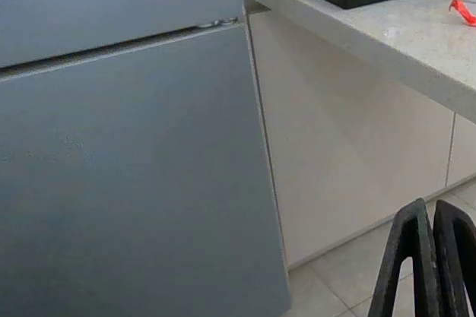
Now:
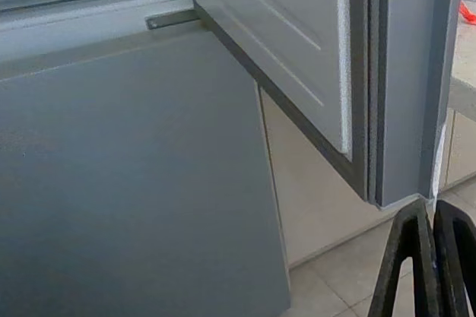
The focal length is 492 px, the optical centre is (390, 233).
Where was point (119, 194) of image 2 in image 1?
[118, 196]
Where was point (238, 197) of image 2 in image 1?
[238, 198]
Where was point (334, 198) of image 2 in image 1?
[334, 200]
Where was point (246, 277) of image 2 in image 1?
[246, 278]
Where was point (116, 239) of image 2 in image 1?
[115, 240]
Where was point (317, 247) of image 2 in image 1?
[317, 248]
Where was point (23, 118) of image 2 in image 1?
[22, 119]
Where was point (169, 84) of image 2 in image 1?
[169, 85]
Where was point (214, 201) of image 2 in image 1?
[214, 202]
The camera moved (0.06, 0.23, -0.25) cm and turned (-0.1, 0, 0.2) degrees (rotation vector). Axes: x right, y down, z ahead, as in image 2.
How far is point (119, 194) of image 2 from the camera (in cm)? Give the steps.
Match in image 1: (118, 196)
Lens distortion: small
With the camera's turn undone = (118, 196) rotated by (0.1, 0, -0.2) degrees = (118, 196)
Parallax in y = 196 - 194 = 2 px, too small to triangulate
Depth by eye ≈ 82.7 cm
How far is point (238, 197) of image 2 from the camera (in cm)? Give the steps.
Match in image 1: (238, 198)
Lens distortion: small
With the camera's turn undone = (238, 198) rotated by (0.1, 0, -0.2) degrees = (238, 198)
Parallax in y = 198 - 197 = 1 px, too small to triangulate
Depth by eye ≈ 97.7 cm
